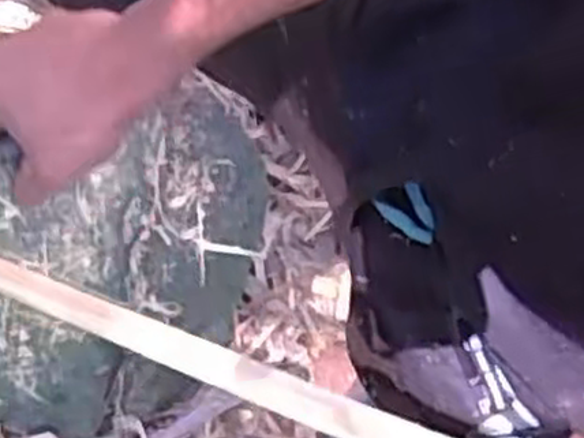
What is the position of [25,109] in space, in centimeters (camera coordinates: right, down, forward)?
(-14.8, -6.0, 54.2)

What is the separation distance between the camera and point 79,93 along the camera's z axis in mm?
526

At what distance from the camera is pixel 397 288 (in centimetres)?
49.6

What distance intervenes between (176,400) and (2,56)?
75.8cm

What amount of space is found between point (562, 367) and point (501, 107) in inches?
3.94

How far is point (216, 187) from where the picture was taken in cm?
111.4

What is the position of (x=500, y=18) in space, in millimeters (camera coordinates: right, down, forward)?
(83, -80, 398)

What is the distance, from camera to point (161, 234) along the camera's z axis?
3.525 ft

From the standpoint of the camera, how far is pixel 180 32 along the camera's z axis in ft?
1.631

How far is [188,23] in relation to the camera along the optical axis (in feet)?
1.624

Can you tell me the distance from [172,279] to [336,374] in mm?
330

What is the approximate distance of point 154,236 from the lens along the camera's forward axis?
107.0cm

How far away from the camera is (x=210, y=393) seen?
1272 mm

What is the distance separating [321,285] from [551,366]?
39.62 inches

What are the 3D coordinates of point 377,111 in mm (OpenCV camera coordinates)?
(48, -61, 562)

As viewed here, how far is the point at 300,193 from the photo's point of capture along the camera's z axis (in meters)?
1.307
